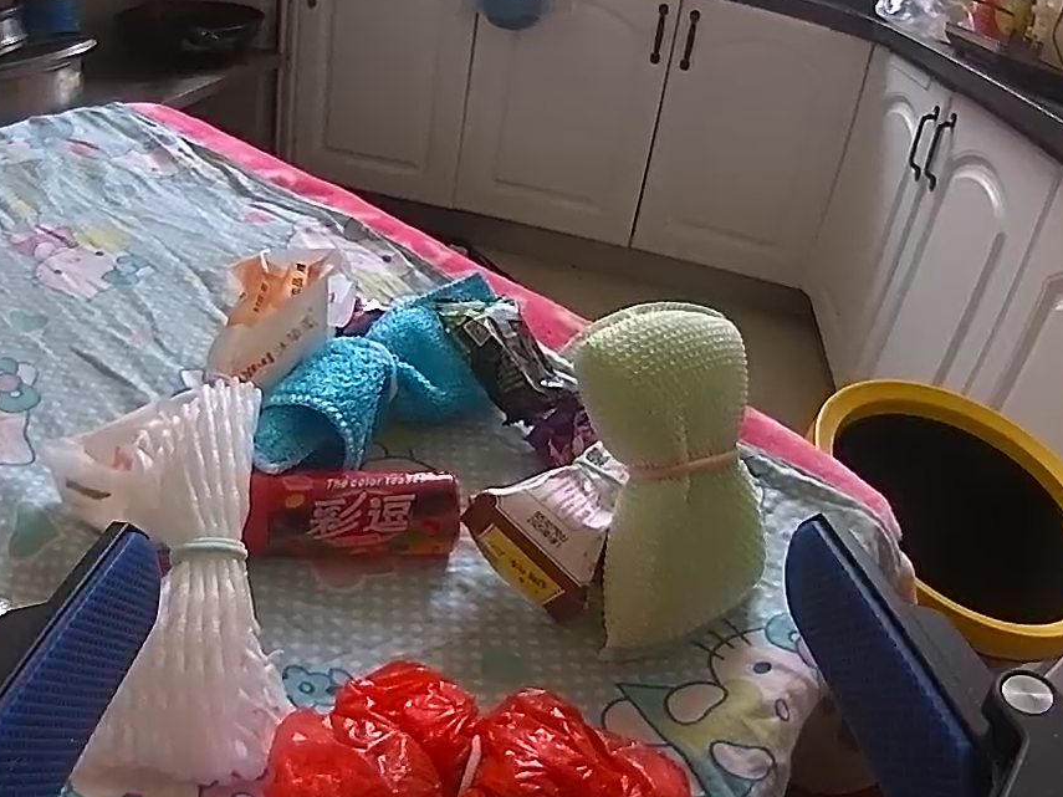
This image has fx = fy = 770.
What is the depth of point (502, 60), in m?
1.566
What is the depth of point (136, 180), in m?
0.583
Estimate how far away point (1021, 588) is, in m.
0.481
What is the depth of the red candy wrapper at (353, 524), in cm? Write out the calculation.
Actual span: about 3.6 cm
Edge pixels: (353, 470), (353, 560)
Span in pixels = 560 - 470 = 90 px
Depth = focal length * actual span / span in pixels = 770 * 3.6 / 90 = 30.8 cm
